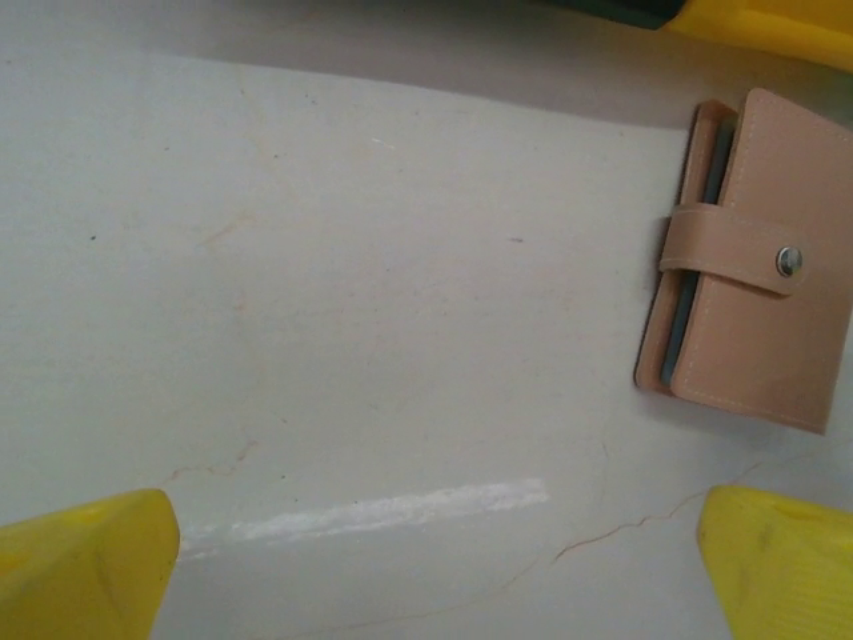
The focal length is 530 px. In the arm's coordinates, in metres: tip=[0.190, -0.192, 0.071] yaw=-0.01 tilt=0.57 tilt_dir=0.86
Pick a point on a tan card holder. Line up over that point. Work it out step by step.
Tan card holder: pixel (768, 250)
Spot straight below the gripper: (357, 439)
Error right in the image ≈ 0.130 m
Error up in the image ≈ 0.053 m
Image right, in the arm's axes = (cos(yaw), sin(yaw)) = (cos(-0.01), sin(-0.01)) = (1.000, -0.010)
Image up, in the arm's axes = (-sin(yaw), cos(yaw)) = (0.010, 1.000)
Move = error right · image right + error up · image up = 0.130 · (1.000, -0.010) + 0.053 · (0.010, 1.000) = (0.131, 0.052) m
Goal = tip + move = (0.190, -0.192) + (0.131, 0.052) = (0.321, -0.140) m
Length of the move = √(0.131² + 0.052²) = 0.141 m
Lined up before moving (within 0.02 m)? 0.141 ≥ 0.02, so no
